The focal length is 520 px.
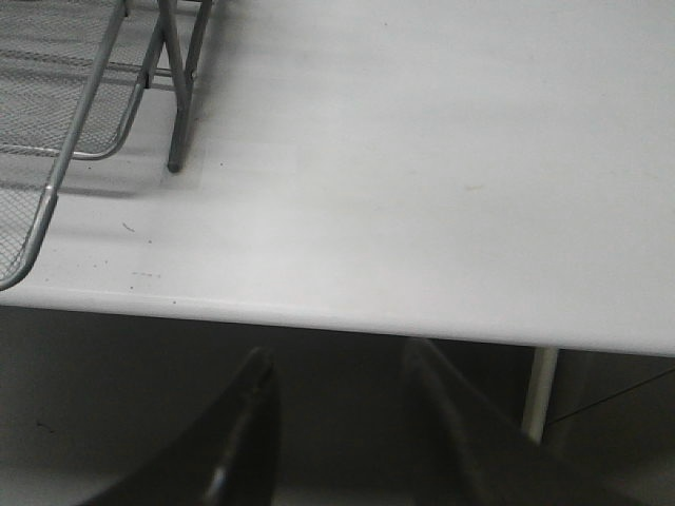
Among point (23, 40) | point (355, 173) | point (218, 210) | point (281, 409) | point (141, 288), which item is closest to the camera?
point (281, 409)

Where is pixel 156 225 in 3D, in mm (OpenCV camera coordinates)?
(-131, -12, 386)

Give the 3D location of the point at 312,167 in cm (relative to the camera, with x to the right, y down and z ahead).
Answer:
(-1.7, -6.0, 42.2)

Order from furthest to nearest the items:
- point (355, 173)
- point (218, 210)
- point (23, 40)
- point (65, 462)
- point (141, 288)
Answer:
1. point (65, 462)
2. point (23, 40)
3. point (355, 173)
4. point (218, 210)
5. point (141, 288)

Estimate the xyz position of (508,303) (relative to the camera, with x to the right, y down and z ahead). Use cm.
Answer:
(12.6, 4.5, 37.6)

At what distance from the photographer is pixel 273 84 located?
0.462 m

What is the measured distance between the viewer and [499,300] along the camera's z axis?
377 millimetres

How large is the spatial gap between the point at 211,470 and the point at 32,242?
0.764 ft

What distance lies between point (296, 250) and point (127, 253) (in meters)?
0.121

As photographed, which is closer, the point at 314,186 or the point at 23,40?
the point at 314,186

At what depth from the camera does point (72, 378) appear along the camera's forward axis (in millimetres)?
970

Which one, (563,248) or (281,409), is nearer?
(281,409)

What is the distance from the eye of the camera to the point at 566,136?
45.7 centimetres

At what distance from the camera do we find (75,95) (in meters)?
0.433

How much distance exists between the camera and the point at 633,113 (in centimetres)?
47.6

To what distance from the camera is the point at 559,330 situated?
369 millimetres

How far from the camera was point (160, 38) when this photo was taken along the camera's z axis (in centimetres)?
37.6

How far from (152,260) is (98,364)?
650 mm

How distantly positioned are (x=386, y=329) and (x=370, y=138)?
0.167 m

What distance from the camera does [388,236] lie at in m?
0.396

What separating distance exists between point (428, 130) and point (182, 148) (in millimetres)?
206

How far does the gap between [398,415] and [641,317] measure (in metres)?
0.365

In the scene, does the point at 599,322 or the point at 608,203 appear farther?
the point at 608,203
